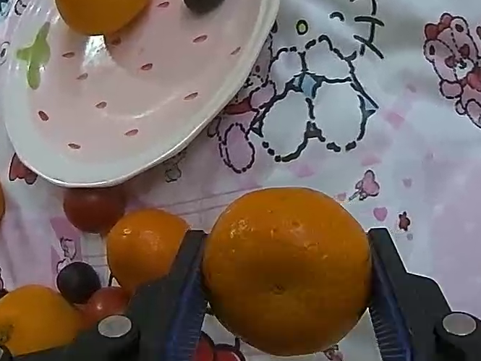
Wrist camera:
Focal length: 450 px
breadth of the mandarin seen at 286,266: 3.9 cm
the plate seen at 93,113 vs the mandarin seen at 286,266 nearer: the mandarin
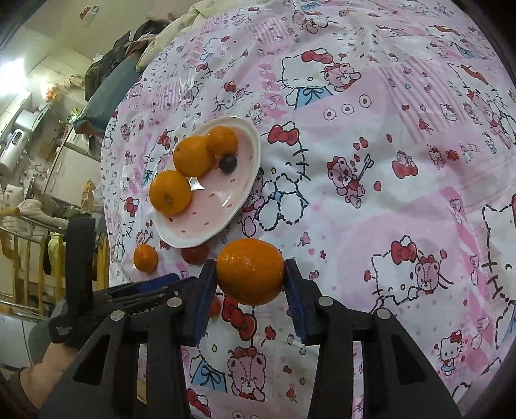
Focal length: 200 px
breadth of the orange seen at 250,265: 3.8 cm
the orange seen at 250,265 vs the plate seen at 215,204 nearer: the orange
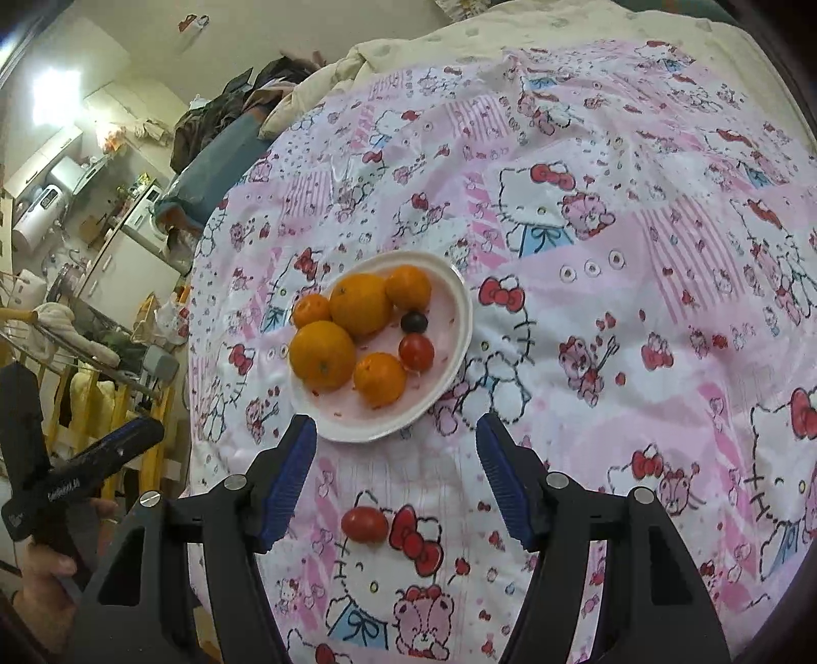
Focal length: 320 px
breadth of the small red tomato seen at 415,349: 2.9 cm
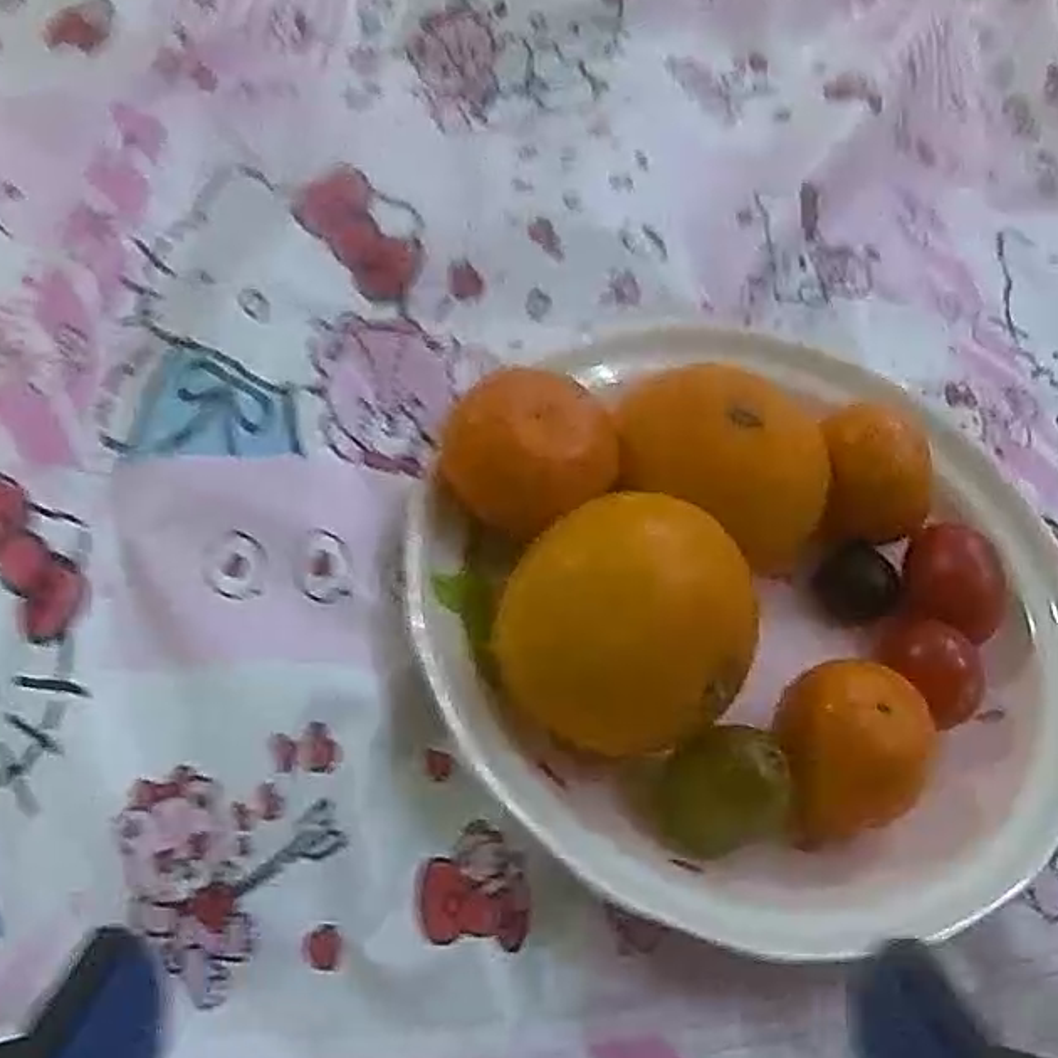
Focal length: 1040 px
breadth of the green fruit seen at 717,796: 3.5 cm
